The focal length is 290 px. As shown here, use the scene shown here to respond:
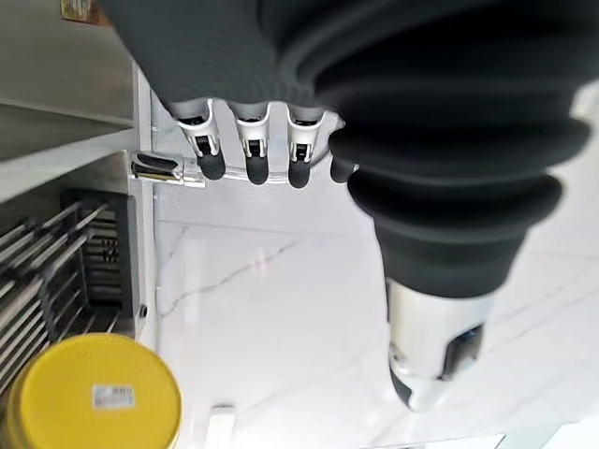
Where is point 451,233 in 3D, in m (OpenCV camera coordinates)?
(0.030, -0.002, 0.059)

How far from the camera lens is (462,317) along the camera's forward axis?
0.071m

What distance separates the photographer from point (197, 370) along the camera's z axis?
2.455 feet

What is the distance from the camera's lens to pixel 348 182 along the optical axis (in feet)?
0.273

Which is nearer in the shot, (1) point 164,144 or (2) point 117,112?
(2) point 117,112

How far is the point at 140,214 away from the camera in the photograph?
46.4 cm

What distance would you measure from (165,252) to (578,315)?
4.300 feet

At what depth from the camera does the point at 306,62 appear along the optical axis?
60 millimetres

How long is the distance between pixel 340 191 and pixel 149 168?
0.359m

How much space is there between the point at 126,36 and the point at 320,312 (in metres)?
0.724

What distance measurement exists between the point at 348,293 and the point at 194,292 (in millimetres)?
369

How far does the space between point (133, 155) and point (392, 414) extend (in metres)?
1.113

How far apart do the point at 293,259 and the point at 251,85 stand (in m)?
0.590

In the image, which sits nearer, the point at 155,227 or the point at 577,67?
the point at 577,67

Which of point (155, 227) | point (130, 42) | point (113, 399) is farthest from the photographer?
point (155, 227)

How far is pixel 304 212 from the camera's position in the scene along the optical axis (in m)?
0.615

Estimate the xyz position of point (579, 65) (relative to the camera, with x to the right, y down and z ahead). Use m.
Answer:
(0.042, -0.028, 0.043)

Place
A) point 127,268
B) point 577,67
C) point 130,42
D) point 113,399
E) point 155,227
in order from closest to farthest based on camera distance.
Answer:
1. point 577,67
2. point 130,42
3. point 113,399
4. point 127,268
5. point 155,227

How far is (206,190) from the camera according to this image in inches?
21.75

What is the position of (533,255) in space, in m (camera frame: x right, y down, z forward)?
(0.629, 0.032, 0.790)

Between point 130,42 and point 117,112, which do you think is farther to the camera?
point 117,112

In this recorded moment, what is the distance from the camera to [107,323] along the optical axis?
0.441 meters

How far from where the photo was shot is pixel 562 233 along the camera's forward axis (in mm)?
776
